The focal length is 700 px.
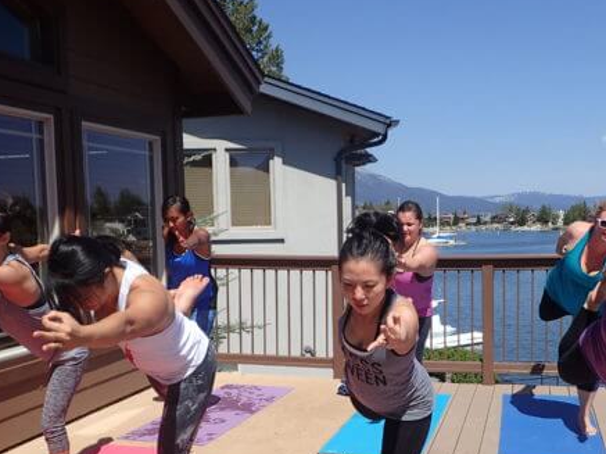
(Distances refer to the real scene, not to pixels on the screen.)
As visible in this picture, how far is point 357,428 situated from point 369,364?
246 cm

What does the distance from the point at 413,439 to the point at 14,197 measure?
3.29 metres

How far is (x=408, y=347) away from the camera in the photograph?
7.23 ft

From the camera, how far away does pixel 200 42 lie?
590cm

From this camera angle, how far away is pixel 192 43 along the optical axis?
6008mm

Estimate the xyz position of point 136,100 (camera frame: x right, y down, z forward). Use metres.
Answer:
(-1.35, -1.02, 5.89)

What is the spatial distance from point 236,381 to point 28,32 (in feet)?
10.6

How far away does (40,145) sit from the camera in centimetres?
484

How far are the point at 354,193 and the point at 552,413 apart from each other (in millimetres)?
9120

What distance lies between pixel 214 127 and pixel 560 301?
24.8 feet

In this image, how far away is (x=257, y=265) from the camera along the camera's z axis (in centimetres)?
641

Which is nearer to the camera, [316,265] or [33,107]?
[33,107]

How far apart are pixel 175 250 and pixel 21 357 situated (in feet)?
4.19

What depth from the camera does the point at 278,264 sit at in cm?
640

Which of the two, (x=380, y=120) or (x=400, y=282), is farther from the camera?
(x=380, y=120)

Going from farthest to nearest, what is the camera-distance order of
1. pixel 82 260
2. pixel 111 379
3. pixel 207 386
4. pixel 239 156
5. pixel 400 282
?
pixel 239 156 → pixel 111 379 → pixel 400 282 → pixel 207 386 → pixel 82 260

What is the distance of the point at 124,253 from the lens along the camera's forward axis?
9.30ft

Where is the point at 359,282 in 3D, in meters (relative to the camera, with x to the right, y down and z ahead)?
(0.18, 0.18, 2.21)

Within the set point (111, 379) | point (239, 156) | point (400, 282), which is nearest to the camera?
point (400, 282)

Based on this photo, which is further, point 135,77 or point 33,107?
point 135,77

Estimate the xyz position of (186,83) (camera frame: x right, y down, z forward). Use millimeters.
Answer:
(-1067, -1304, 6661)

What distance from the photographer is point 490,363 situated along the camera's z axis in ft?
19.3

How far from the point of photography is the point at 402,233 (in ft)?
13.9
